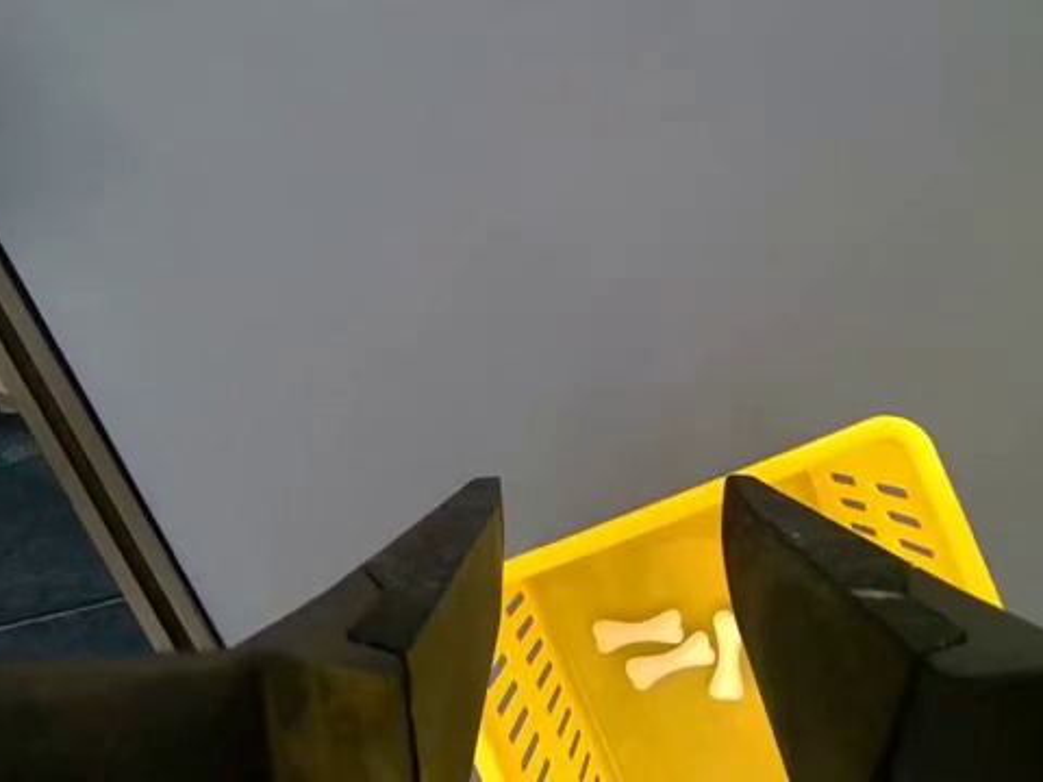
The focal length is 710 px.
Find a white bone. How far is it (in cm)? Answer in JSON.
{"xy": [694, 654], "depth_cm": 20.0}
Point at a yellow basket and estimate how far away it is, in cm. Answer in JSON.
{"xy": [583, 728], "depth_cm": 20.4}
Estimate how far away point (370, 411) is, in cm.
21.2
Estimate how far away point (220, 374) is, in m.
0.216
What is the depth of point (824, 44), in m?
0.190
